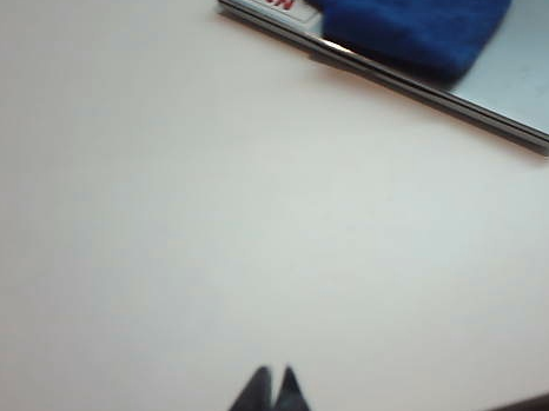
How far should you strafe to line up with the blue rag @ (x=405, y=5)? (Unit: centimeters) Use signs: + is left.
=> -7.4
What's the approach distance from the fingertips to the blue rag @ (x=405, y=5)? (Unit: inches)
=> 16.6
